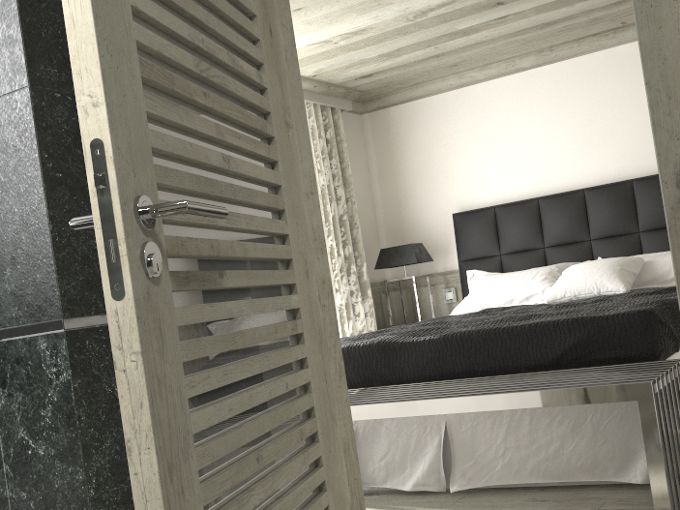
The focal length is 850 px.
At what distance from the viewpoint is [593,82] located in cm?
660

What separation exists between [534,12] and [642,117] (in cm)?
136

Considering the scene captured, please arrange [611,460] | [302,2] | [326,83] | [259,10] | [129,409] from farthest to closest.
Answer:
1. [326,83]
2. [302,2]
3. [611,460]
4. [259,10]
5. [129,409]

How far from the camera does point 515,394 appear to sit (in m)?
3.30

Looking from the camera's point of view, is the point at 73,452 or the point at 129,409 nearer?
the point at 129,409

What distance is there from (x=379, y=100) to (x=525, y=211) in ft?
5.72

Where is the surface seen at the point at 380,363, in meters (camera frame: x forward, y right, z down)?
(4.41, 0.21, 0.56)

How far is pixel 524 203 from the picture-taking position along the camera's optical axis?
687 centimetres

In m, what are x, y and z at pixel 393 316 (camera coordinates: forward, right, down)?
(7.75, 0.49, 0.57)

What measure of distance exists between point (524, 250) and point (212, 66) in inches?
204

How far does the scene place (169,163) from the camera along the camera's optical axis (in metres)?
1.71

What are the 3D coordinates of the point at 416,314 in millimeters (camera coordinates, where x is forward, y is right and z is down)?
(7610, 692, 533)

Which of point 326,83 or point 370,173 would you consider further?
point 370,173

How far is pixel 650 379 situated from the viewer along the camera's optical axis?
305 cm

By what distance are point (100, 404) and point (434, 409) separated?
1.72 m

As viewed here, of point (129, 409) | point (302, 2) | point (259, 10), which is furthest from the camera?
point (302, 2)

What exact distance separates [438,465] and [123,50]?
121 inches

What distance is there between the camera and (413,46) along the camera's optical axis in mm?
6226

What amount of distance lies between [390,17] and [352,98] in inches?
71.9

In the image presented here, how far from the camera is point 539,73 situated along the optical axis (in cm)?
686

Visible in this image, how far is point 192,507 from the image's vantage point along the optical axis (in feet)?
5.00

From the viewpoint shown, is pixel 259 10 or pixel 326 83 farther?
pixel 326 83

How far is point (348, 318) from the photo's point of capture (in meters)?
7.01
